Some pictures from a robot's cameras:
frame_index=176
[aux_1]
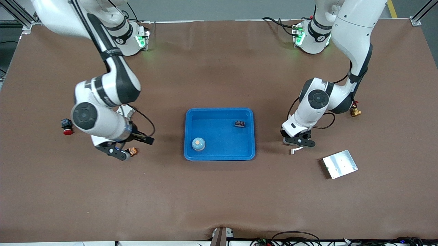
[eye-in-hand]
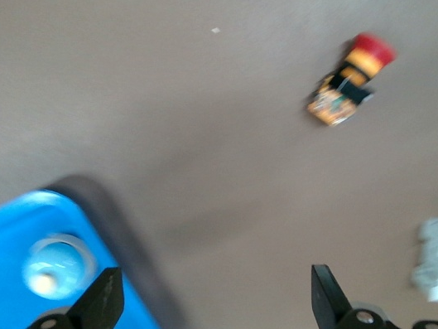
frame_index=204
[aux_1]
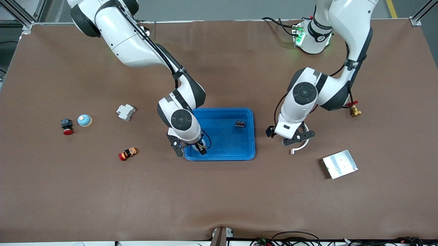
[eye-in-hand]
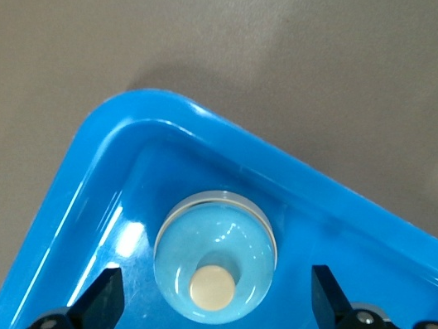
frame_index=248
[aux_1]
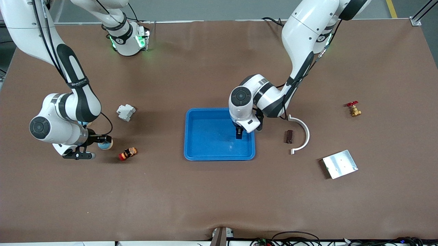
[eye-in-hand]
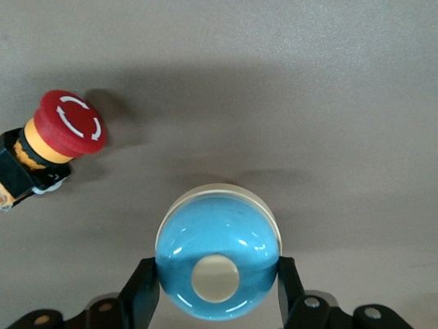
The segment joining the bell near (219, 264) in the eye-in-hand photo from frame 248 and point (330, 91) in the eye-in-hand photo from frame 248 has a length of 4.3 inches.
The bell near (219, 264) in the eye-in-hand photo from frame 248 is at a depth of 5.3 inches.
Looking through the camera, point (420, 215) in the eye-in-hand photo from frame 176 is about 12.7 inches away.
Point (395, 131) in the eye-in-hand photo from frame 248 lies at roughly 7.0 inches from the camera.
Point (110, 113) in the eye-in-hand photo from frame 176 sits 12.2 inches from the camera.
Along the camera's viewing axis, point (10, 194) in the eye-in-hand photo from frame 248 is 7.0 inches out.
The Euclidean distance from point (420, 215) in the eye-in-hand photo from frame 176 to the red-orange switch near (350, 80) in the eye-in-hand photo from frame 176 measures 6.7 inches.
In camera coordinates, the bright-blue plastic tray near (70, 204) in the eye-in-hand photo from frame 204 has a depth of 5.6 inches.
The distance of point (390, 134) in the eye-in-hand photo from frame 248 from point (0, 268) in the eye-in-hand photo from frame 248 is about 10.6 inches.
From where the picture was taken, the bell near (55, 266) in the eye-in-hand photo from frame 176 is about 12.6 inches away.
